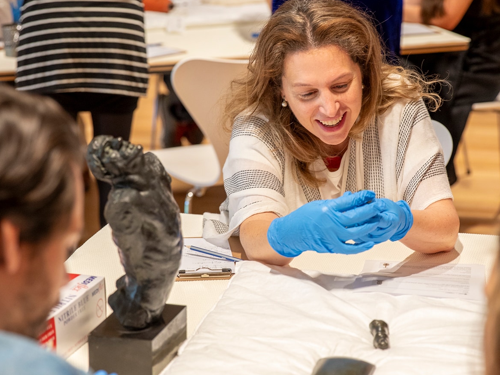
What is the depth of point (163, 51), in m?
3.004
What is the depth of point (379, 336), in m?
1.266
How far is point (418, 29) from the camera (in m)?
3.291
